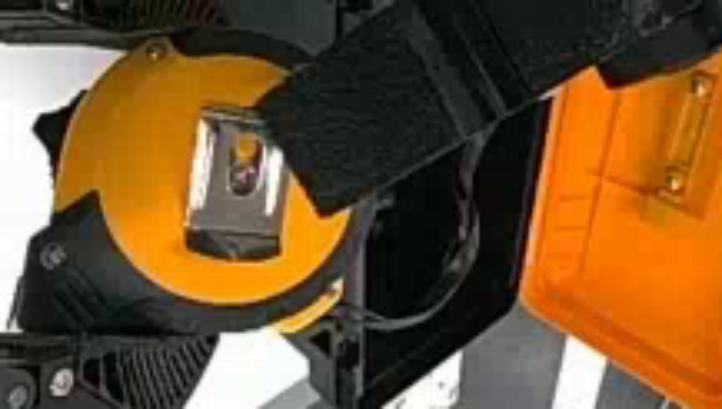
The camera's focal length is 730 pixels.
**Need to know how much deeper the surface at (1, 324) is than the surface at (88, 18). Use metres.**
approx. 0.295 m

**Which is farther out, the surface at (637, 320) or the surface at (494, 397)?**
the surface at (494, 397)

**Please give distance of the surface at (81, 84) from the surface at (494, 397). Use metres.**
approx. 2.807 m

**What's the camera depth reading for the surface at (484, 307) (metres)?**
approx. 0.561 m

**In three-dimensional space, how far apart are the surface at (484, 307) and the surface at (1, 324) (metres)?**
approx. 0.324 m

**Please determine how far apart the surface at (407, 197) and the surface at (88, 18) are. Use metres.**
approx. 0.462 m

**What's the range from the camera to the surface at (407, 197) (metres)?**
approx. 0.599 m

